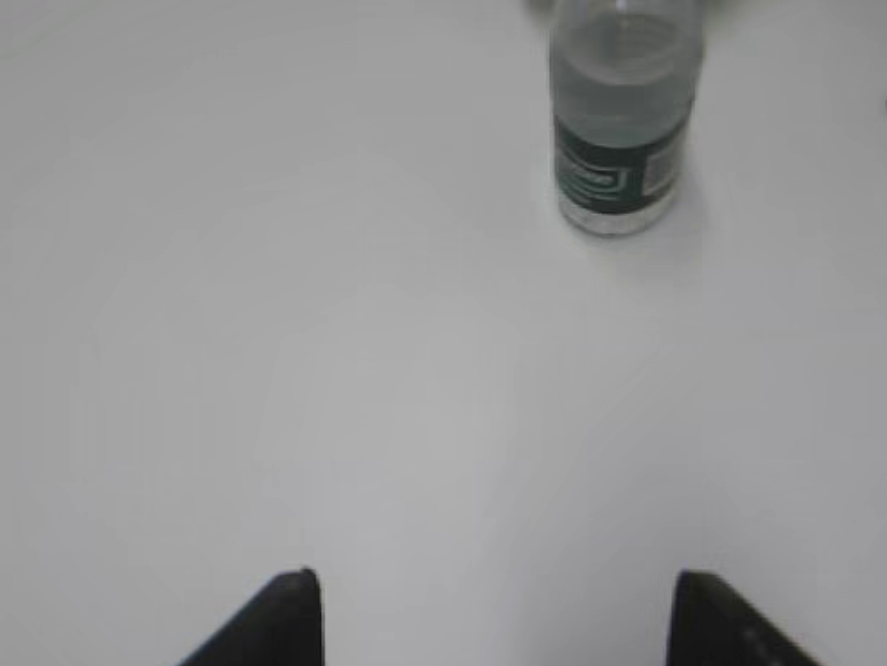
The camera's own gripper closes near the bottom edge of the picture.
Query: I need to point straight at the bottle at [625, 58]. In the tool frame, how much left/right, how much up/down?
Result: 5.0 centimetres to the right, 7.6 centimetres up
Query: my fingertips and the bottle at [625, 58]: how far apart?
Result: 25.6 centimetres
